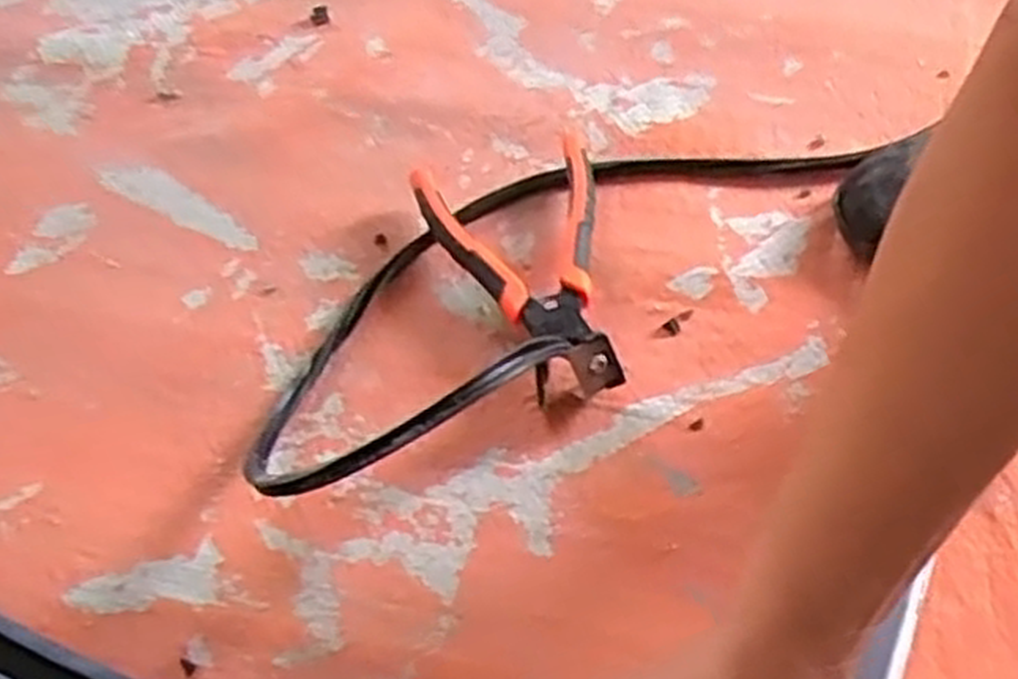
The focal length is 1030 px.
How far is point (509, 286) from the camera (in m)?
0.52
